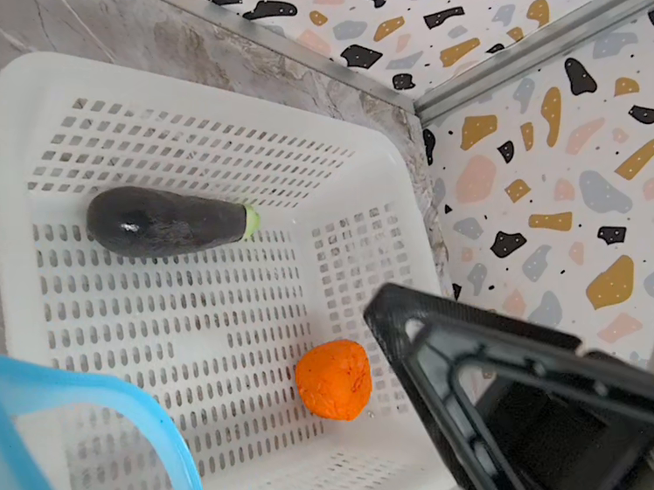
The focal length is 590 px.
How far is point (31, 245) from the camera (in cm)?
25.8
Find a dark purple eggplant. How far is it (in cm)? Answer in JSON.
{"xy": [168, 224], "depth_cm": 38.7}
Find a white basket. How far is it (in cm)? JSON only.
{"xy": [2, 244], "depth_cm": 24.6}
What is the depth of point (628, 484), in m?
0.160
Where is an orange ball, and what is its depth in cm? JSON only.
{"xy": [333, 378], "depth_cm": 47.0}
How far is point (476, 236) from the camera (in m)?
0.790
